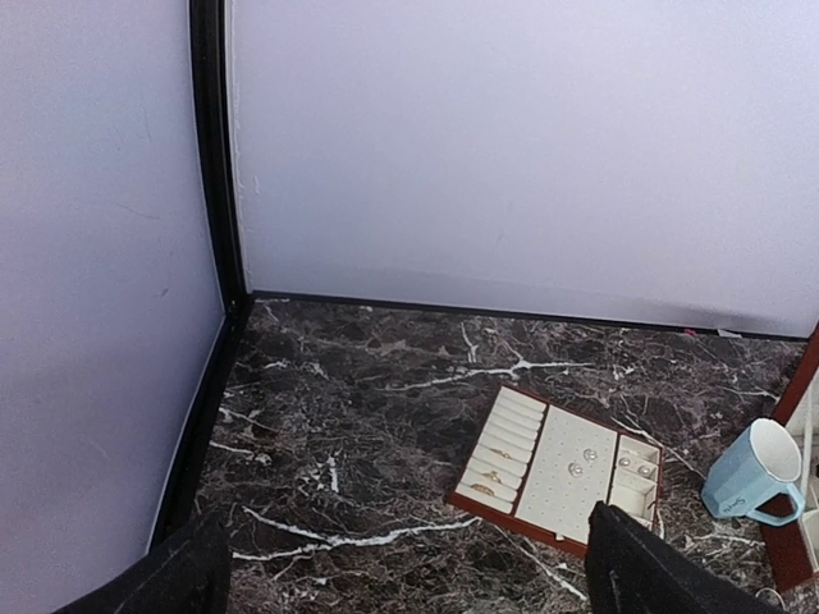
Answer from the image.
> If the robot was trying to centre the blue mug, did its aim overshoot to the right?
no
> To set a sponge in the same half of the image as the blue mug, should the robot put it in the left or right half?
right
